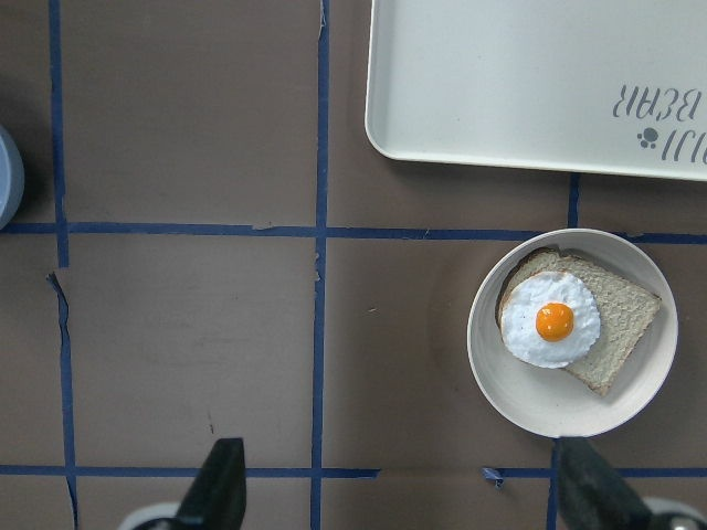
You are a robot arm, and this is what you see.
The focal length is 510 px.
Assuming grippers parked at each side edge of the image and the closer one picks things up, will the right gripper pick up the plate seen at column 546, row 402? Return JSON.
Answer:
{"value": "yes"}
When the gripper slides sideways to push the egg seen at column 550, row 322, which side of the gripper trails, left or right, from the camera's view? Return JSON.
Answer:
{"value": "left"}
